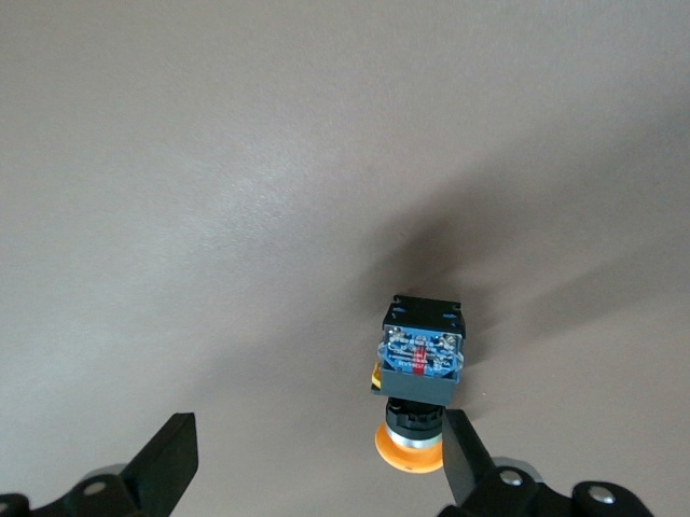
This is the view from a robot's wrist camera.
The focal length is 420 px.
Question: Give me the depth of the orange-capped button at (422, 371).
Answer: ~0.181 m

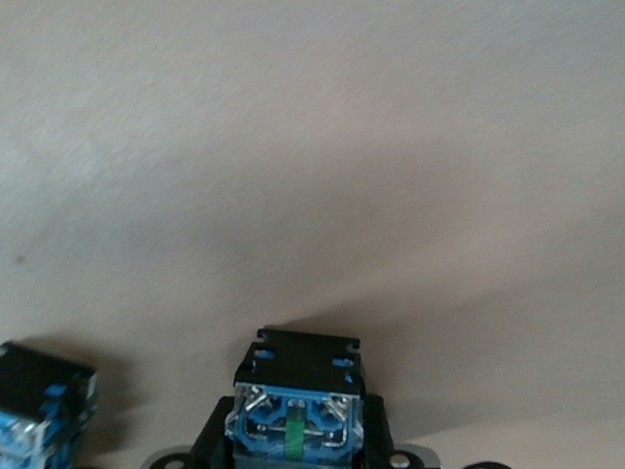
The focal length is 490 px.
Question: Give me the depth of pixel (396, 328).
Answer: ~0.145 m

